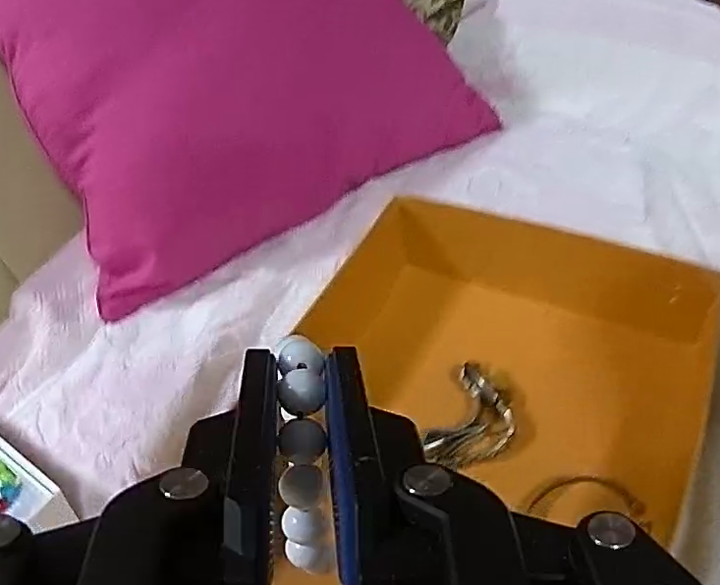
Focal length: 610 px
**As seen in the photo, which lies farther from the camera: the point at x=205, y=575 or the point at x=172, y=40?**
the point at x=172, y=40

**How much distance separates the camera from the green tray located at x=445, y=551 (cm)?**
No green tray in view, so I can't say.

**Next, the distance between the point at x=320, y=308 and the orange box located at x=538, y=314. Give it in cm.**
roughly 13.5 cm

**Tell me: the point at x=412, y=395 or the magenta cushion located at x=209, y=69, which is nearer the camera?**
the point at x=412, y=395

